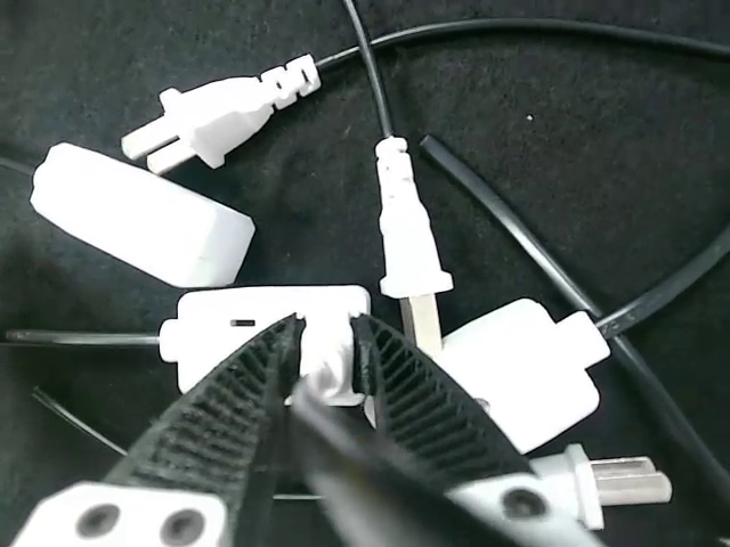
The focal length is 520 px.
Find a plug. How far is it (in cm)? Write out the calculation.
Pixel: (207, 120)
Edge pixels: (122, 145), (289, 104)
Apparent span = √((289 - 122)² + (145 - 104)²) = 172 px
True span ≈ 4.3 cm
Depth = focal length · true span / apparent span = 520 · 4.3 / 172 = 13.0 cm
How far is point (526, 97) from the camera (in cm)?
12.8
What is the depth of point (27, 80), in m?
0.15
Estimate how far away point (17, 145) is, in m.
0.16
